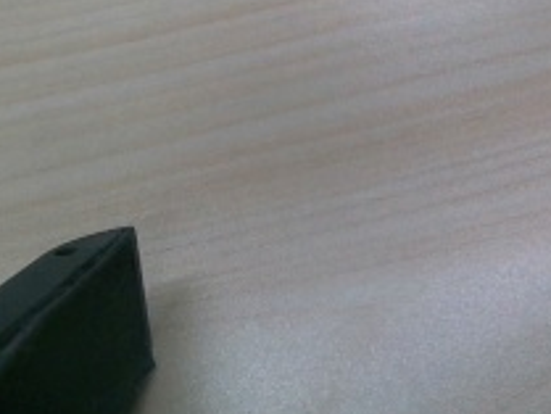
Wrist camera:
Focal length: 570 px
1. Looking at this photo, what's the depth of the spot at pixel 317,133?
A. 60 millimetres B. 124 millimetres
B. 124 millimetres
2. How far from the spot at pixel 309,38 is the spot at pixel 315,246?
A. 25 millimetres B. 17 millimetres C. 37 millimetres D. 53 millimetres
D. 53 millimetres
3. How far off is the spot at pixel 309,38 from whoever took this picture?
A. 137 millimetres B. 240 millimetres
A. 137 millimetres
